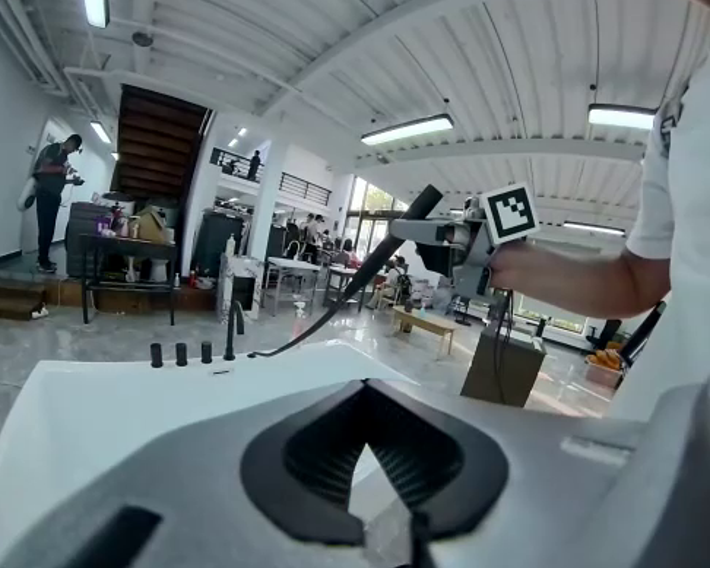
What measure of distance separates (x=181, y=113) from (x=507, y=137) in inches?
173.26

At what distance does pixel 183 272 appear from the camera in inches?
99.63

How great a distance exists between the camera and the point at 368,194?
5.659m

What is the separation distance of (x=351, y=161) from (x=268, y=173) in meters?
1.680

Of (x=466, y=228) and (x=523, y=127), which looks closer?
(x=466, y=228)

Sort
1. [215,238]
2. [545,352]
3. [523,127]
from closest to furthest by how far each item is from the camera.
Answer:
[545,352] → [523,127] → [215,238]

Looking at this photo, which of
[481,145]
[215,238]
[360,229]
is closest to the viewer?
[481,145]

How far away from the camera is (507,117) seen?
169.3 centimetres

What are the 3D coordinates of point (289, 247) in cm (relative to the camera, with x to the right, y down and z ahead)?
(-110.6, -61.8, 363.8)

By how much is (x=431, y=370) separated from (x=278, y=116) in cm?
400.4

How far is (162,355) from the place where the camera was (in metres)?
1.496

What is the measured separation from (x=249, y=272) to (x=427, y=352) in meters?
2.587

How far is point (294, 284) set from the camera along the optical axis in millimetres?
4255

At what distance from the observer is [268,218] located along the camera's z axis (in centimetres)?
291.3

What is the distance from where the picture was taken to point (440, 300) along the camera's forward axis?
5.794m

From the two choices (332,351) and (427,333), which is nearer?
(332,351)

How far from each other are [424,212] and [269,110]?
121.66 inches

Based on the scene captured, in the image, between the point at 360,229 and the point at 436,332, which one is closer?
the point at 436,332

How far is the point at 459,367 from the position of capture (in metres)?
2.634

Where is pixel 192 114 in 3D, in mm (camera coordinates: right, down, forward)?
(-2389, -2444, 2273)

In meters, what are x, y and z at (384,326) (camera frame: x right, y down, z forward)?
(0.521, 0.742, 3.800)

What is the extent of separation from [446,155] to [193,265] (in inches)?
152.52

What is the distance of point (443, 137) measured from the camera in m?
2.507
